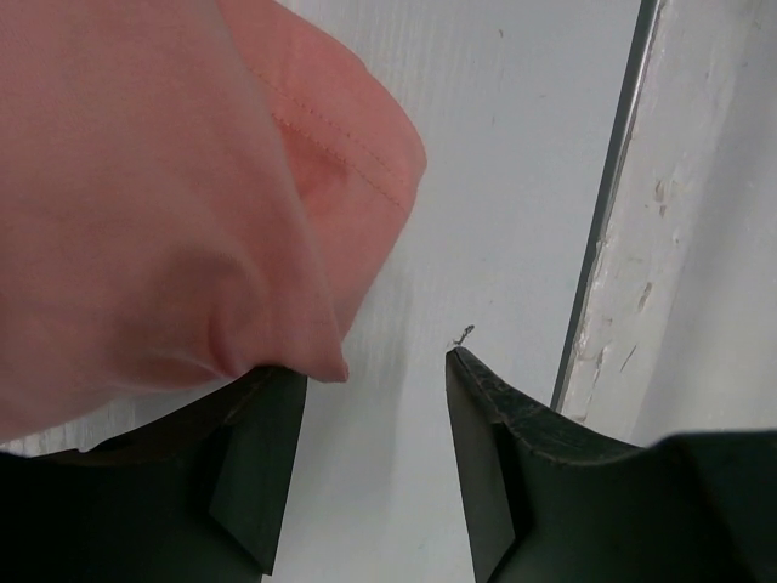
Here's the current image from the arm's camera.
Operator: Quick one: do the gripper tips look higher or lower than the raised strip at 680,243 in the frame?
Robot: Lower
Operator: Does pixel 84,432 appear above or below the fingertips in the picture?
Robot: Below
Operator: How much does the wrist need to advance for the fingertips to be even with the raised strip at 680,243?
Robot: Roughly 11 centimeters
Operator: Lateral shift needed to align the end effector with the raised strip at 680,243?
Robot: 17 centimeters right
